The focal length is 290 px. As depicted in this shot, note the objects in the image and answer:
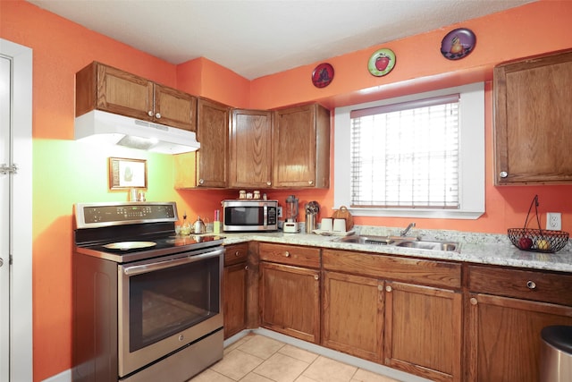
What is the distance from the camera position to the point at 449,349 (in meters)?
1.83

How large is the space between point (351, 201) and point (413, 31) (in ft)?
4.89

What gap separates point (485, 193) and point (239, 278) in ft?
6.92

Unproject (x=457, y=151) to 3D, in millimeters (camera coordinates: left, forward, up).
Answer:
(-1384, 2363, 318)

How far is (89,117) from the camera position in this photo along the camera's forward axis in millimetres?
1917

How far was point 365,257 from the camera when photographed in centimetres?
212

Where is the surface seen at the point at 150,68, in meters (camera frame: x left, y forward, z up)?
(1.21, 2.61, 1.09)

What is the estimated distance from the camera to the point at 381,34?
7.43 feet

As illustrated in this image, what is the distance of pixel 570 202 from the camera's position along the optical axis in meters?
1.98

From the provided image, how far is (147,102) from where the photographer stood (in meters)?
2.19

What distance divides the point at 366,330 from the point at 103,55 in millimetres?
2881

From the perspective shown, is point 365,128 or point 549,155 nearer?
point 549,155

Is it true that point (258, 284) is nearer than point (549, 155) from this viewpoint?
No

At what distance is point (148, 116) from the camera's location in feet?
7.22

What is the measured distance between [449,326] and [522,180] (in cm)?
105

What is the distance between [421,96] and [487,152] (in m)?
0.69

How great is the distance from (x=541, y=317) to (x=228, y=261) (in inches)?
81.0

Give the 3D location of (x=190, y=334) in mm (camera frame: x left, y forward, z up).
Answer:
(658, 2020, -988)

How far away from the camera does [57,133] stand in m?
1.98

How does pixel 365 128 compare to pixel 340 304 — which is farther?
pixel 365 128

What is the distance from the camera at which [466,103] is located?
2316mm
